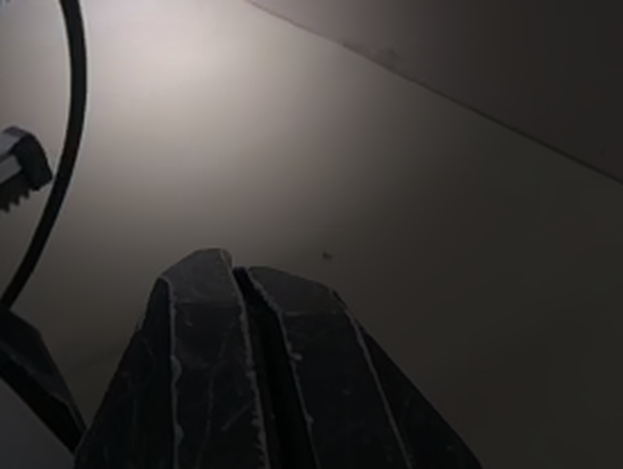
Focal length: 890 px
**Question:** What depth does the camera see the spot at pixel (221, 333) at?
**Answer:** The camera is 7.8 cm from the spot at pixel (221, 333).

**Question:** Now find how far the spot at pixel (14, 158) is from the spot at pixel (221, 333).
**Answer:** It comes to 10.0 cm.

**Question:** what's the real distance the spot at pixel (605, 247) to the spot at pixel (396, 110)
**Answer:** Close to 11.8 cm.

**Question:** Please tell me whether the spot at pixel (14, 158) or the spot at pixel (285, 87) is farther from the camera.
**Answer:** The spot at pixel (285, 87) lies farther out.

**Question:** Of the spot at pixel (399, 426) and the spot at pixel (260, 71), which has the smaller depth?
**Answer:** It's the spot at pixel (399, 426).

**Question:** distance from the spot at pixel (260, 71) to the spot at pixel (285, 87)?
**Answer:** It comes to 2.6 cm.

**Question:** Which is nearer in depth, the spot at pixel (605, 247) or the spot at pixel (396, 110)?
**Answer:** That would be the spot at pixel (605, 247).

